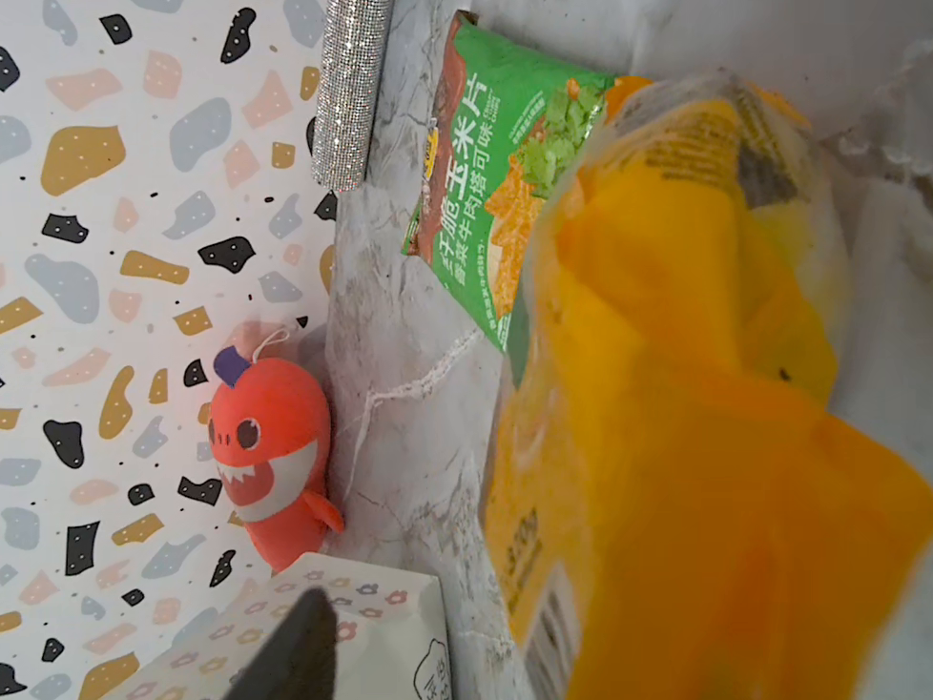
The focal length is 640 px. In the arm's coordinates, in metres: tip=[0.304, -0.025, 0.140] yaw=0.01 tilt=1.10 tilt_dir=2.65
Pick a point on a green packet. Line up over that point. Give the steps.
Green packet: pixel (515, 110)
Going straight down, the gripper lands at: (929, 470)
Gap right in the image ≈ -0.144 m
Gap up in the image ≈ 0.102 m
Image right, in the arm's axes = (cos(yaw), sin(yaw)) = (cos(0.01), sin(0.01)) = (1.000, 0.010)
Image up, in the arm's axes = (-sin(yaw), cos(yaw)) = (-0.010, 1.000)
Move = gap right × image right + gap up × image up = -0.144 × (1.000, 0.010) + 0.102 × (-0.010, 1.000) = (-0.145, 0.101) m
New position = tip + move = (0.304, -0.025) + (-0.145, 0.101) = (0.159, 0.076) m
Distance to move = √((-0.145)² + 0.101²) = 0.177 m
Lined up before the move (within 0.02 m)? 0.177 ≥ 0.02, so no
